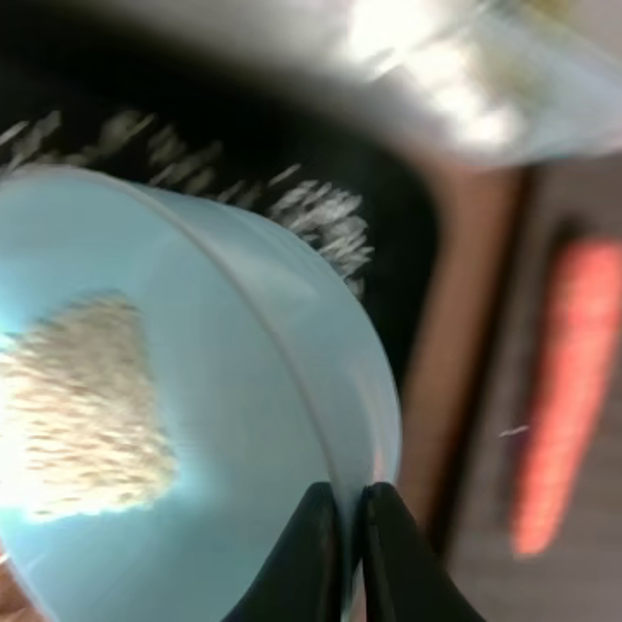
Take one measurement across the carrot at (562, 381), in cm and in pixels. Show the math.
Physical span: about 14.4 cm
Edges: (515, 554), (603, 236)
Span in the image = sqrt((603 - 515)^2 + (554 - 236)^2) = 330 px
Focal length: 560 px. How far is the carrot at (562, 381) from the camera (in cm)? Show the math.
Depth = focal length * physical span / span in the image = 560 * 14.4 / 330 = 24.4 cm
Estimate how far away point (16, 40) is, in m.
0.168
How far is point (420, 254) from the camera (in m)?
0.224
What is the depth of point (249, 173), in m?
0.197
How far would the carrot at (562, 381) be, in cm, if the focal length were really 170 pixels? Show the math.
Depth = focal length * physical span / span in the image = 170 * 14.4 / 330 = 7.4 cm
